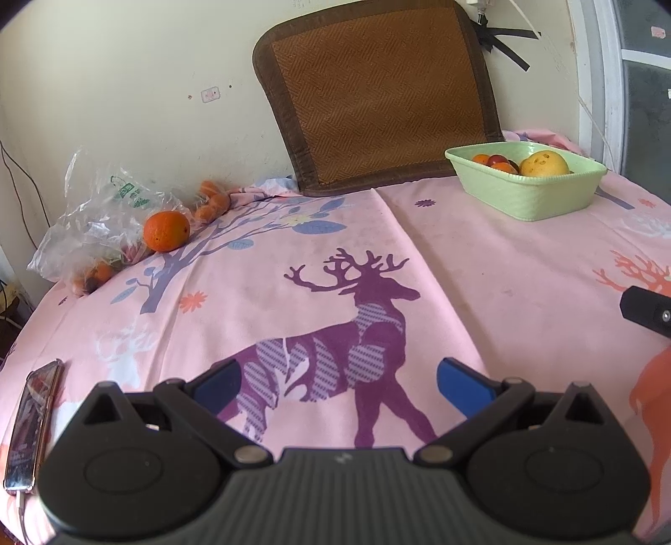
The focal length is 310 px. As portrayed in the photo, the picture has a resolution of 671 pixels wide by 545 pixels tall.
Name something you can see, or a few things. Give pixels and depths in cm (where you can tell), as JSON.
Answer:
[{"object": "phone", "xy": [31, 424]}, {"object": "crumpled clear plastic bag", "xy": [97, 218]}, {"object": "large yellow fruit", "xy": [544, 164], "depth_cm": 27.6}, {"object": "square woven mat", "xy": [377, 92], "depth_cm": 45.4}, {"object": "pink cloth", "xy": [482, 260], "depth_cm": 25.0}]

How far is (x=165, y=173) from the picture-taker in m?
0.51

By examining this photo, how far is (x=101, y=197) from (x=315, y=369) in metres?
0.49

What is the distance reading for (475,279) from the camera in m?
0.23

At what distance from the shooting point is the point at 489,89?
442 mm

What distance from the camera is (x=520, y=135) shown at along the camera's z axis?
48.2 centimetres

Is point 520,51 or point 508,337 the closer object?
point 508,337

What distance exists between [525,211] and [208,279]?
0.35m

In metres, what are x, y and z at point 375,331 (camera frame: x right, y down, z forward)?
(0.022, 0.030, 0.211)

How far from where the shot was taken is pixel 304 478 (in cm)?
4.9

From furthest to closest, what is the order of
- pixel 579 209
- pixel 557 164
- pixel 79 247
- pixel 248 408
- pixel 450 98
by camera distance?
pixel 450 98, pixel 79 247, pixel 579 209, pixel 557 164, pixel 248 408

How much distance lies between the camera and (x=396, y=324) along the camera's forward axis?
0.696 ft

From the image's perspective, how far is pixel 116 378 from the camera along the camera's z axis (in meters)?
0.22

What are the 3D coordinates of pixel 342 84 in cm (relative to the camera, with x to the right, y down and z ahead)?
(-0.2, -34.2, 44.7)

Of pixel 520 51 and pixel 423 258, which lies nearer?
pixel 423 258

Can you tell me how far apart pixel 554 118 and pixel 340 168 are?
491 mm

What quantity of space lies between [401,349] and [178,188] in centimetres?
54.8

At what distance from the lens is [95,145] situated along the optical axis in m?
0.44
